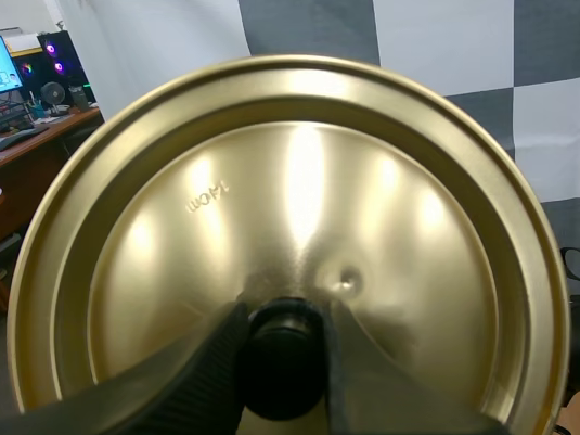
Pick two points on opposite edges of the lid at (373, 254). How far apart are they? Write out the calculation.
Physical size ≈ 17.7 cm
Edge pixels: (34, 218), (563, 275)
Apparent size = √((563 - 34)² + (275 - 218)²) = 532 px
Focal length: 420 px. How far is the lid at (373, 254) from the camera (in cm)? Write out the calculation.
Distance = focal length · physical size / apparent size = 420 · 17.7 / 532 = 14.0 cm
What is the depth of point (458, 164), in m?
0.14
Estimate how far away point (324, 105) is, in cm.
14.5
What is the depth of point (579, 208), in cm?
55.9
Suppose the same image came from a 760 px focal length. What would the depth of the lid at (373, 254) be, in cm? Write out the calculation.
Distance = focal length · physical size / apparent size = 760 · 17.7 / 532 = 25.3 cm
